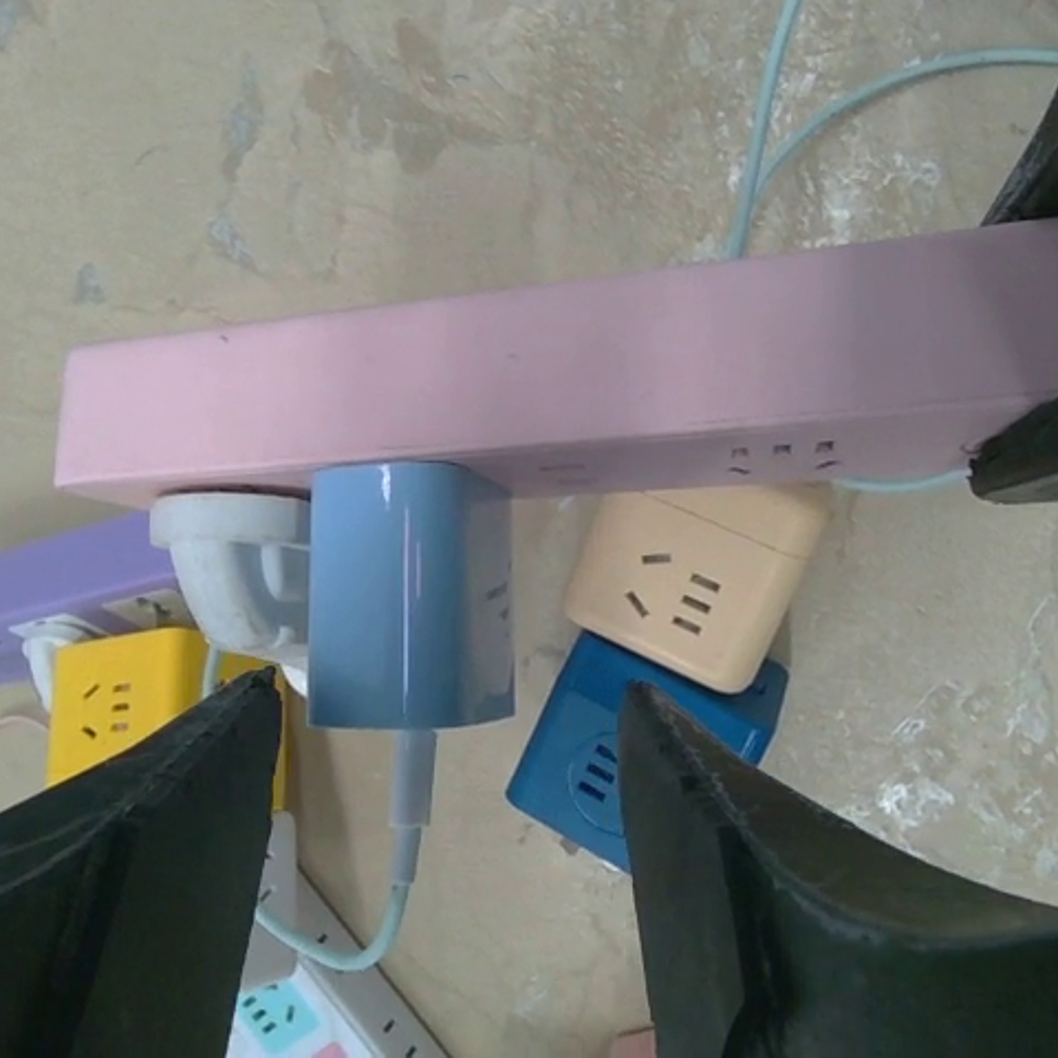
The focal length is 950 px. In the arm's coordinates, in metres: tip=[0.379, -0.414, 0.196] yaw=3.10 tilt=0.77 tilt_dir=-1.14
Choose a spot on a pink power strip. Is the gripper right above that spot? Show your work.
Pink power strip: at (838, 362)
Going straight down, the gripper lands at: (448, 692)
Gap right in the picture ≈ 0.053 m
Gap up in the picture ≈ 0.051 m
Picture right, in the arm's axes = (cos(yaw), sin(yaw)) = (cos(3.10), sin(3.10)) = (-0.999, 0.042)
Picture up, in the arm's axes = (-sin(yaw), cos(yaw)) = (-0.042, -0.999)
Move = gap right × picture right + gap up × picture up = 0.053 × (-0.999, 0.042) + 0.051 × (-0.042, -0.999) = (-0.055, -0.049) m
Goal = tip + move = (0.379, -0.414) + (-0.055, -0.049) = (0.324, -0.463) m
Length of the move = √((-0.055)² + (-0.049)²) = 0.074 m
Lined up (within 0.02 m)? 0.074 ≥ 0.02, so no
